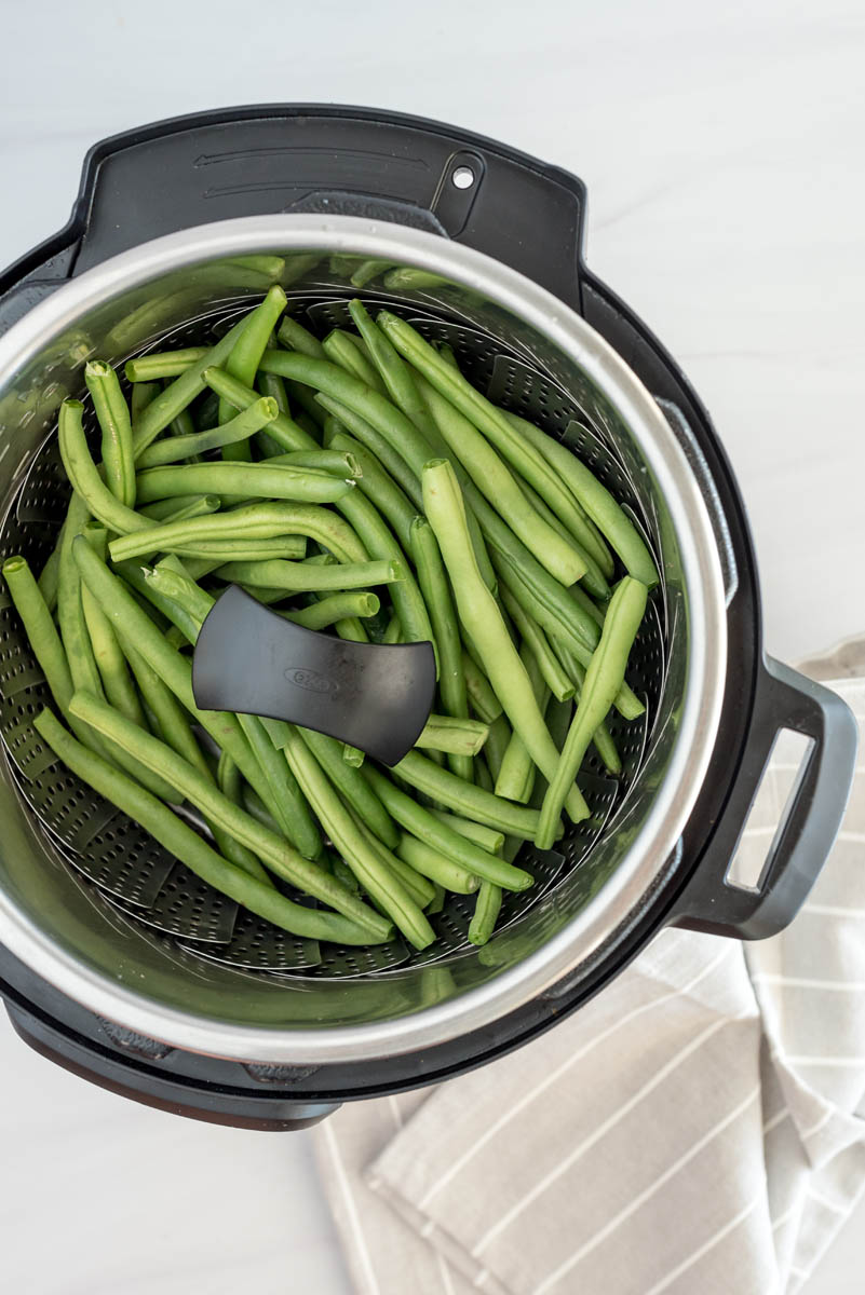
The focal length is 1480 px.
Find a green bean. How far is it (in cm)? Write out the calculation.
Location: (488, 623)
Edges: (427, 465), (573, 820)
Size in the image = √((573 - 427)² + (820 - 465)²) = 384 px
True size ≈ 11.5 cm
Depth = focal length · true size / size in the image = 1480 · 11.5 / 384 = 44.3 cm
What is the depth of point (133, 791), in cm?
45.5
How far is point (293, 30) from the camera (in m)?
0.538
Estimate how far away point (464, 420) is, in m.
0.449
